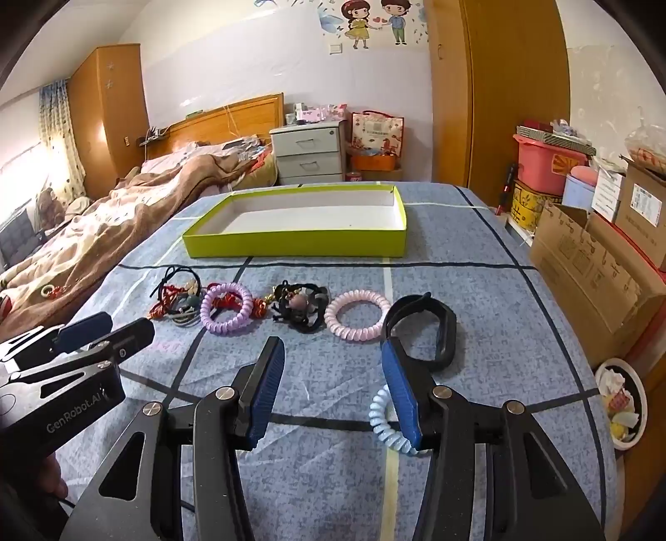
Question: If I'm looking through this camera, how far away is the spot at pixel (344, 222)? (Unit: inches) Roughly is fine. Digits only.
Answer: 13

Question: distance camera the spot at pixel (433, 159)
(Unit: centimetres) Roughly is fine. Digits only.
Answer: 156

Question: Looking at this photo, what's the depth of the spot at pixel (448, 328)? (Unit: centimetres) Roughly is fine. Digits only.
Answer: 17

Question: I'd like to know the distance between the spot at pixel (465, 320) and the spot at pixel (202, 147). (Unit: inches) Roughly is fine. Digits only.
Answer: 78

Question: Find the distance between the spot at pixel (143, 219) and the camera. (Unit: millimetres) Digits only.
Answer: 627

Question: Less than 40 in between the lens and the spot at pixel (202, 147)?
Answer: No

